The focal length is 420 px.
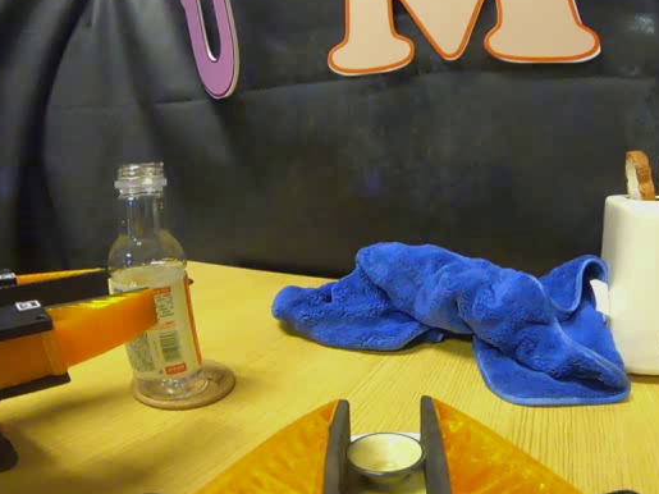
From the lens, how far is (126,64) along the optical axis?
80.1 centimetres

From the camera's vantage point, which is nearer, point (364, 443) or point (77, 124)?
point (364, 443)

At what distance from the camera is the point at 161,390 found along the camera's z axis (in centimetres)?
30.1

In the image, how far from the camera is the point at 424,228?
1.959ft

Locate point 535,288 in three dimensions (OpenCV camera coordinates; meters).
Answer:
(0.185, 0.045, 0.340)

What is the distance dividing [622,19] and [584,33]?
0.223 ft

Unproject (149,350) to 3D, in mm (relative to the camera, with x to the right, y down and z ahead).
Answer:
(-140, 89, 289)

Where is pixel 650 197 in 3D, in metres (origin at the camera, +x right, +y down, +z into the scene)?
(0.310, -0.052, 0.312)

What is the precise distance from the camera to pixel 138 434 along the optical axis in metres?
0.256

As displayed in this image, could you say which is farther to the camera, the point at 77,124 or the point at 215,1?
the point at 77,124

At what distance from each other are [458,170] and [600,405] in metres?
0.399

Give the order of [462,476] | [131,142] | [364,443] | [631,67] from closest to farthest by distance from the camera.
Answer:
1. [462,476]
2. [364,443]
3. [631,67]
4. [131,142]

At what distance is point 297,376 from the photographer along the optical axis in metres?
0.363

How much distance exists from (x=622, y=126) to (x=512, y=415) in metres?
0.438

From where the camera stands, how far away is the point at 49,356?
7.17 inches

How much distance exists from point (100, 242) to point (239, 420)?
0.829 m

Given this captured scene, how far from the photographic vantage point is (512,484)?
0.271 ft

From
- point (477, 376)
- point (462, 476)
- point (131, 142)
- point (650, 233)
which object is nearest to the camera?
point (462, 476)

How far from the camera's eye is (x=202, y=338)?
45.2 centimetres

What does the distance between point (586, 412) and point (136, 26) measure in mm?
1108

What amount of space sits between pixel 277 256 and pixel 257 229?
0.065m

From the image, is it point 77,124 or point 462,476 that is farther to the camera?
point 77,124

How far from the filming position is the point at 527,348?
324 mm
